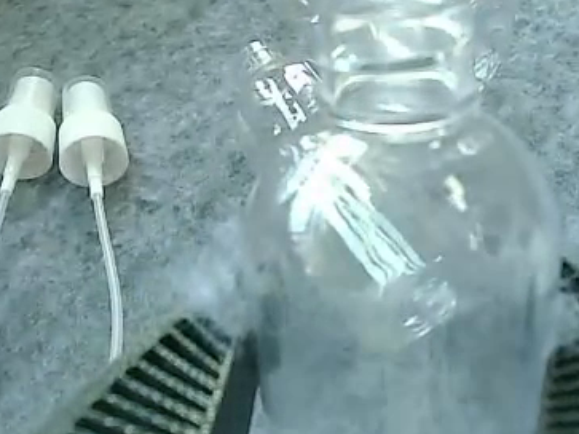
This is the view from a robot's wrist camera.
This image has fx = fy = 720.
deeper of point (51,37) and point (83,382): point (51,37)
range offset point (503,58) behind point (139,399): 16 centimetres
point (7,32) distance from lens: 32 centimetres
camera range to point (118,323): 22 centimetres
